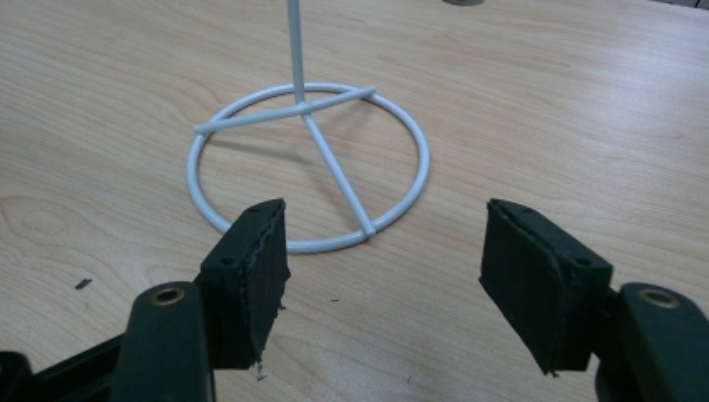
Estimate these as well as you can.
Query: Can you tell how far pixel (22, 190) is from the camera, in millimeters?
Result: 191
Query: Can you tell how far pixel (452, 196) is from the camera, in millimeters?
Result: 193
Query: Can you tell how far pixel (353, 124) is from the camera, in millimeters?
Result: 232
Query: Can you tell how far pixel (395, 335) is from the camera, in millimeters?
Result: 145
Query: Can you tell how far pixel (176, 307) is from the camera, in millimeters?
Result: 63
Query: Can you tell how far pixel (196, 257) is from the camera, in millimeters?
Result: 166
